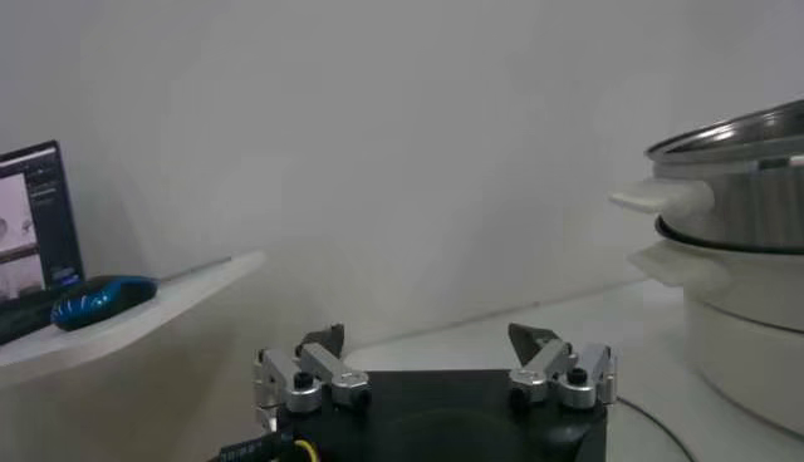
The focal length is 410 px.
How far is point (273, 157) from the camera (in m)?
0.658
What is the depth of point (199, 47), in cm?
63.8
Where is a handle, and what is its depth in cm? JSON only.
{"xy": [685, 270], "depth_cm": 31.6}
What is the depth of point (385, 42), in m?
0.616
